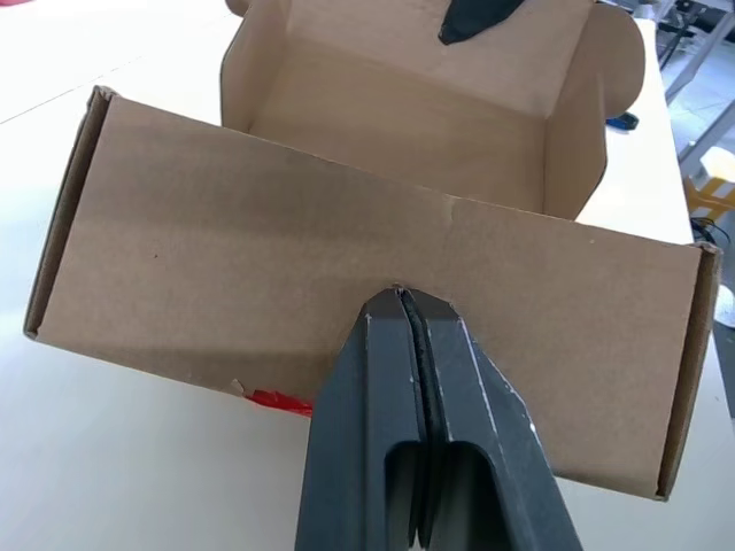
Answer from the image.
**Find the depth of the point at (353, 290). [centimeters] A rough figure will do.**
10

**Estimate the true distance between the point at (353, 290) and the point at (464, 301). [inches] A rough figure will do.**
1

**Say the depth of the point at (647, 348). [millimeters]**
99

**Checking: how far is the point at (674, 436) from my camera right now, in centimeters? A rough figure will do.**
10

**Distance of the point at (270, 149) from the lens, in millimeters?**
106

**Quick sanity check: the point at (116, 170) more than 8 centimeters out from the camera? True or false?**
true

